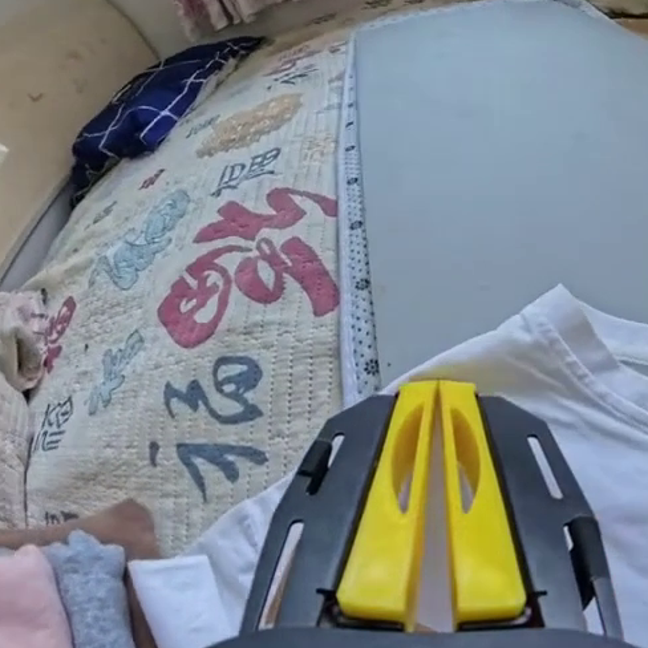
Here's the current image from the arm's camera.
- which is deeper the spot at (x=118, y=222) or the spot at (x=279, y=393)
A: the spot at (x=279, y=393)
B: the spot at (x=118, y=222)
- B
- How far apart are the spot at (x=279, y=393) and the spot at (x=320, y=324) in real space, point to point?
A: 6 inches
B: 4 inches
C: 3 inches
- C
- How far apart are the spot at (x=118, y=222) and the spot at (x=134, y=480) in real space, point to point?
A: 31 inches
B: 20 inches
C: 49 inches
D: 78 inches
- B
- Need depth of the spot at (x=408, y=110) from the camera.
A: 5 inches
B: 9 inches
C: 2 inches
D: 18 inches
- D
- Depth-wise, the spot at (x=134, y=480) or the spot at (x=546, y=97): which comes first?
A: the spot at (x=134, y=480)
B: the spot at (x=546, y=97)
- A
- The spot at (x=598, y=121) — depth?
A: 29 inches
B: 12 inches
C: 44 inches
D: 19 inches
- B
